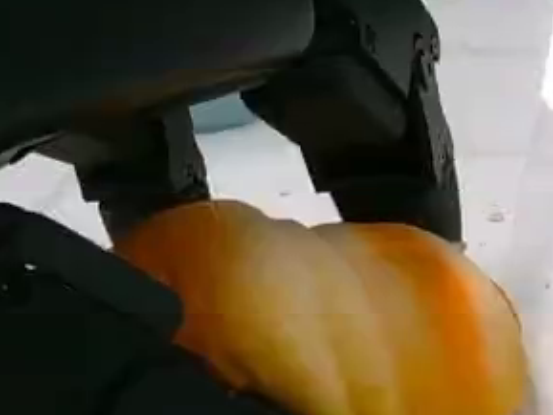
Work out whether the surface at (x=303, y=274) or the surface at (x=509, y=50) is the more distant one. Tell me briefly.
I'd go with the surface at (x=509, y=50).
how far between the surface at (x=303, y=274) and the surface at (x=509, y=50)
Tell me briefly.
roughly 249 mm
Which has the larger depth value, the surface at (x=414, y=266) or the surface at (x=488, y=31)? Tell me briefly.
The surface at (x=488, y=31) is deeper.
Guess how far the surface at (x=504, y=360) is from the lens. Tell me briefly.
Around 138 mm.
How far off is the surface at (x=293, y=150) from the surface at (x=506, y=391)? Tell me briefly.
My estimate is 170 mm.
